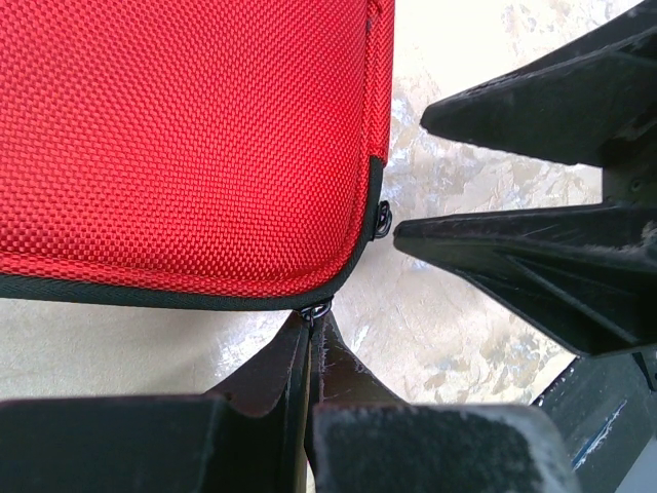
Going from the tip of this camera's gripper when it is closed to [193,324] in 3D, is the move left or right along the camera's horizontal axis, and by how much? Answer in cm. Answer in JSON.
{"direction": "left", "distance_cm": 5.9}

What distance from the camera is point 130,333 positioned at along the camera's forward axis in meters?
0.175

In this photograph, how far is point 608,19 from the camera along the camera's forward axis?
1.346 feet

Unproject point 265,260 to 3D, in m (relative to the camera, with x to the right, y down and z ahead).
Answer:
(-0.019, 0.003, 0.108)

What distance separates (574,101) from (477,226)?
61mm

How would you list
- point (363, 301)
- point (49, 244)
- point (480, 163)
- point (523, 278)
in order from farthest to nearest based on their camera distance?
point (480, 163)
point (363, 301)
point (523, 278)
point (49, 244)

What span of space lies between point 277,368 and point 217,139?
0.199 feet

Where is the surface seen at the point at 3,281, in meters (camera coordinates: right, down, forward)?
(-0.071, 0.007, 0.085)

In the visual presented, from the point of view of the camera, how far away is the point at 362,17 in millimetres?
137

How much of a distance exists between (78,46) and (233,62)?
0.120 feet

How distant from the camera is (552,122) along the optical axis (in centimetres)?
14.7

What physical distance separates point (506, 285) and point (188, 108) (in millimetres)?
117

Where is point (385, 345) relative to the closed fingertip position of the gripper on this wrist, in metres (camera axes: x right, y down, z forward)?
(0.038, 0.033, 0.092)

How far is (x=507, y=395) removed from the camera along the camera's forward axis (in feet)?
0.940

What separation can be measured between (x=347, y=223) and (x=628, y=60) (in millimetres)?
98

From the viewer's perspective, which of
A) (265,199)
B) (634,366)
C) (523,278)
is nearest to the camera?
(265,199)

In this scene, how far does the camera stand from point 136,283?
0.311ft

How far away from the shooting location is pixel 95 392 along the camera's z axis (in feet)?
0.548

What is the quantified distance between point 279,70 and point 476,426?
0.109 m

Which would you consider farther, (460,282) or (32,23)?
(460,282)

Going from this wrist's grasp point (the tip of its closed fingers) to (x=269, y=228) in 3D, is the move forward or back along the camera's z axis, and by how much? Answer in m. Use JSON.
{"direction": "back", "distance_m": 0.039}

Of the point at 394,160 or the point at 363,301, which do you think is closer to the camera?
the point at 363,301

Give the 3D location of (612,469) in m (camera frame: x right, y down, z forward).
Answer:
(0.229, 0.181, 0.326)

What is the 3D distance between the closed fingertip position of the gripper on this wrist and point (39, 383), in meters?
0.114

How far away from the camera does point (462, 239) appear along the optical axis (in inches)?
4.91

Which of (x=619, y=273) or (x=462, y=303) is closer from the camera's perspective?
(x=619, y=273)

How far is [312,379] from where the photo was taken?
84mm
